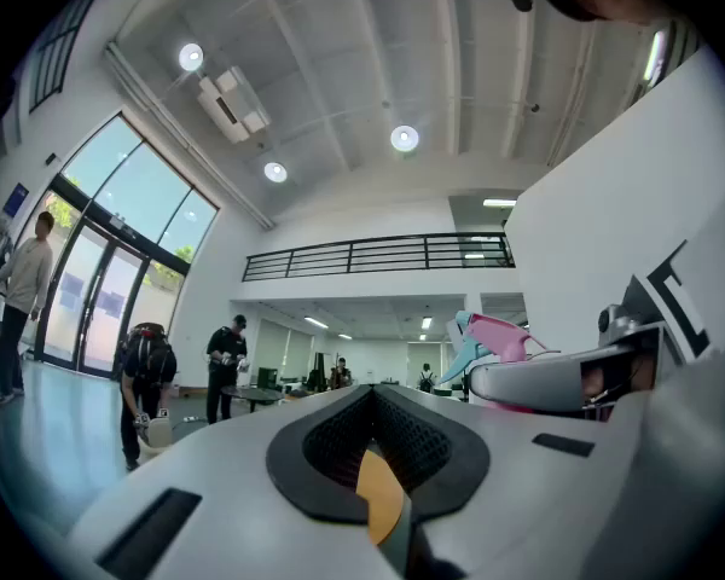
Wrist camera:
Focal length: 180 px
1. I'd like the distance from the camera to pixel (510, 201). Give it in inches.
116.0
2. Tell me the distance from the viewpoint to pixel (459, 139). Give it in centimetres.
278.3
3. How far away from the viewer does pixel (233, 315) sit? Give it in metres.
3.337
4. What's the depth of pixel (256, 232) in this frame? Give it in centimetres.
391.3
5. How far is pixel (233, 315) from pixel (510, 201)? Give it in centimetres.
621.2
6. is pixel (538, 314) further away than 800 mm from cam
yes
